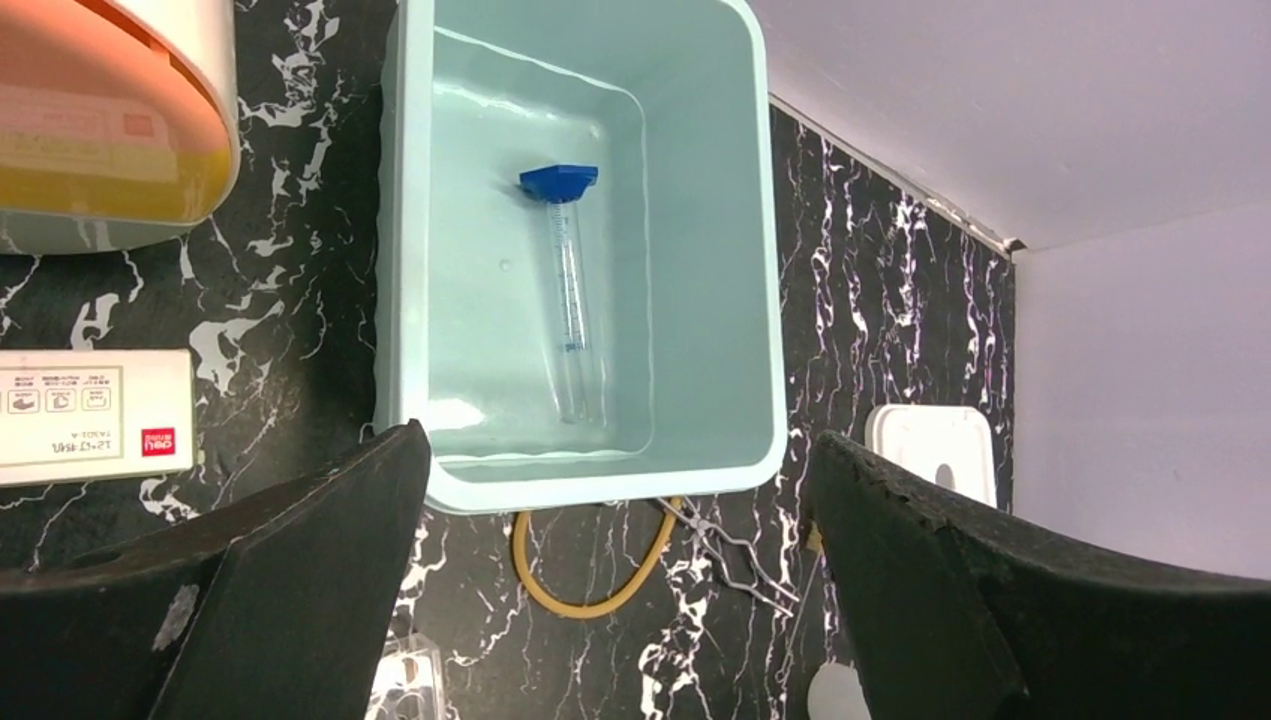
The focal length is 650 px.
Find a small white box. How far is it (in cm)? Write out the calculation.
Location: (95, 404)
Opposite edges: (98, 351), (98, 477)
Apparent size = 477 - 351 = 126 px
Actual size: about 5.5 cm
Distance = focal length * actual size / apparent size = 650 * 5.5 / 126 = 28.4 cm
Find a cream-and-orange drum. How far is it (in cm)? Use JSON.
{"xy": [117, 66], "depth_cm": 15.2}
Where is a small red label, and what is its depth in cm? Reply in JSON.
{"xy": [156, 438], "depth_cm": 29.0}
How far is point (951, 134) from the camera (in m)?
0.669
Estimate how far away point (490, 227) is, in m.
0.429
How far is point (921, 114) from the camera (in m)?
0.647
